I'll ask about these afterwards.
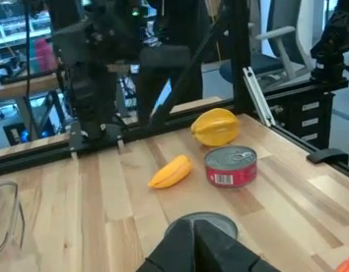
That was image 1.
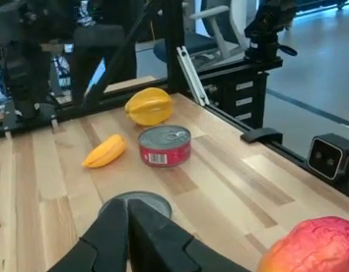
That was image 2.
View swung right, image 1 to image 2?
yes
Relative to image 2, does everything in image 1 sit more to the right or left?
right
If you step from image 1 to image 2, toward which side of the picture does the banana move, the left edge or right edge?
left edge
